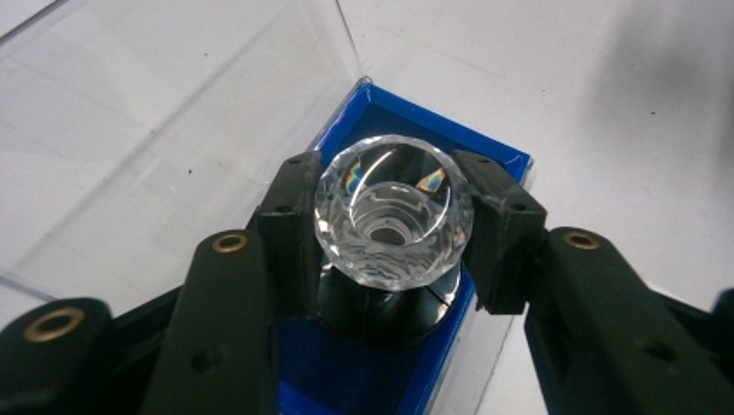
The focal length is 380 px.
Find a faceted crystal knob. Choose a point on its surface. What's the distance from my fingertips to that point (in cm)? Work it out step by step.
Where the fingertips would meet: at (384, 191), depth ≈ 10.8 cm
Faceted crystal knob: at (393, 199), depth ≈ 10.4 cm
Ahead = object depth - fingertip depth = 10.4 - 10.8 = -0.4 cm
Right of the fingertips ≈ 0.3 cm
Down from the fingertips ≈ 0.2 cm
Total distance = √(ahead² + right² + down²) = √((-0.4)² + 0.3² + 0.2²) = 0.5 cm
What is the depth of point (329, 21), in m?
0.22
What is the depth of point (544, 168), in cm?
18.0
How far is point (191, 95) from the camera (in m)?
0.19
